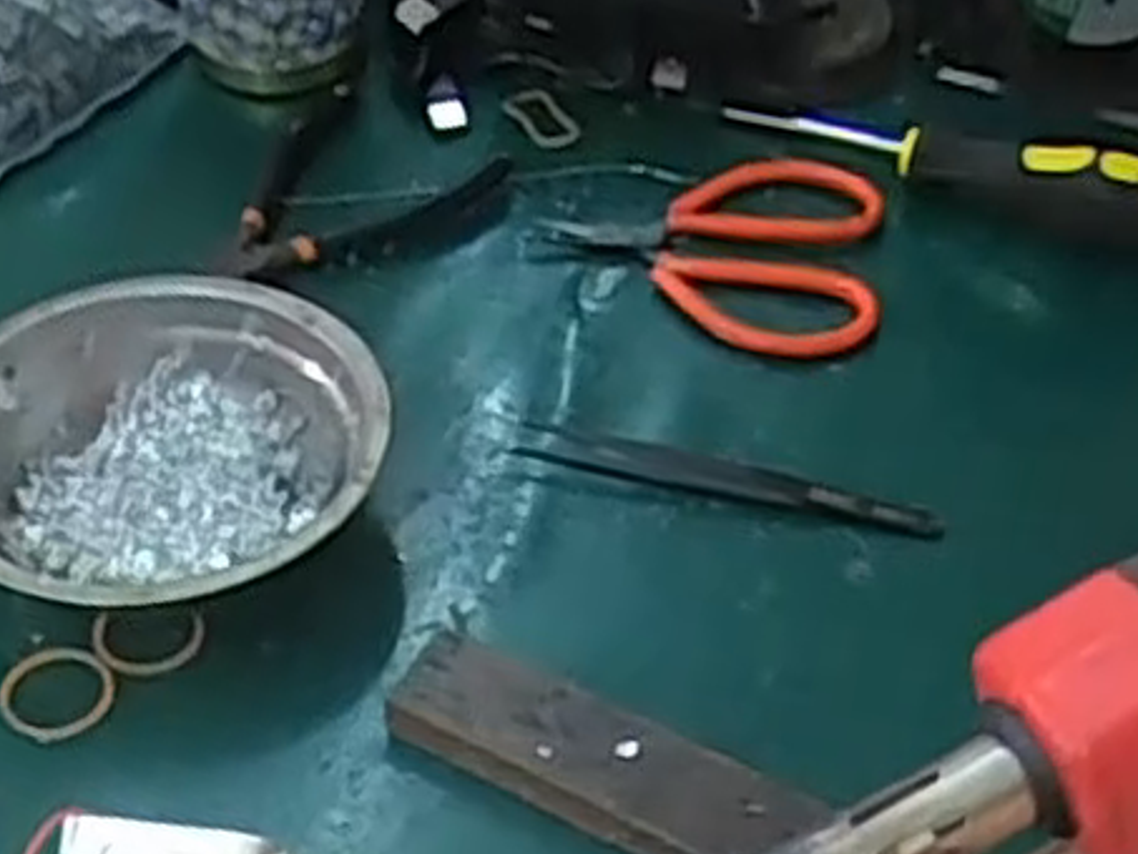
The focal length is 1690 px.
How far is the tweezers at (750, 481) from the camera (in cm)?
51.0
